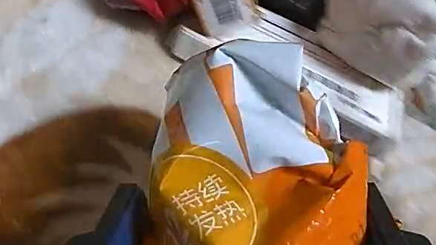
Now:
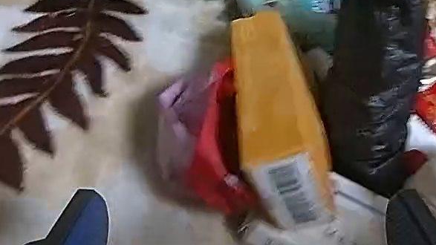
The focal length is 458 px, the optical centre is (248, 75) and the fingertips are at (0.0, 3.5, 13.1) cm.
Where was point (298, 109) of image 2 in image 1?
out of view
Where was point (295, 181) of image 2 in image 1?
out of view
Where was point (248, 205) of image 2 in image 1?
[175, 3]
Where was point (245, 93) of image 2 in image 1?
out of view
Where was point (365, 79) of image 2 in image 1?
out of view
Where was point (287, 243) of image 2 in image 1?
[213, 44]
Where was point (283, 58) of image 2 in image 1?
out of view
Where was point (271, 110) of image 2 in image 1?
out of view
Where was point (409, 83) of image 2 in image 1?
out of view
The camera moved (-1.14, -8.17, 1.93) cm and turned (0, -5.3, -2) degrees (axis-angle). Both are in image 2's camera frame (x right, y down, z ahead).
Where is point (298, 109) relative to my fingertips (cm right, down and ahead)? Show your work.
Match in image 1: out of view, so can't triangulate
Depth by eye ≈ 17.0 cm
Right of the camera = (x - centre x) · depth / focal length = (298 - 248) · 17.0 / 458 = 1.9 cm
Down from the camera = (y - centre y) · depth / focal length = (109 - 75) · 17.0 / 458 = 1.3 cm
Offset = (right, down, depth) - fingertips = (1.9, 1.3, 17.0) - (0.0, 3.5, 13.1) = (1.9, -2.2, 3.9) cm
Between the fingers? no
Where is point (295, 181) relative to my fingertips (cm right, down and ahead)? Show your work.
Match in image 1: out of view, so can't triangulate
Depth by eye ≈ 15.6 cm
Right of the camera = (x - centre x) · depth / focal length = (295 - 248) · 15.6 / 458 = 1.6 cm
Down from the camera = (y - centre y) · depth / focal length = (181 - 75) · 15.6 / 458 = 3.6 cm
Offset = (right, down, depth) - fingertips = (1.6, 3.6, 15.6) - (0.0, 3.5, 13.1) = (1.6, 0.1, 2.5) cm
Between the fingers? no
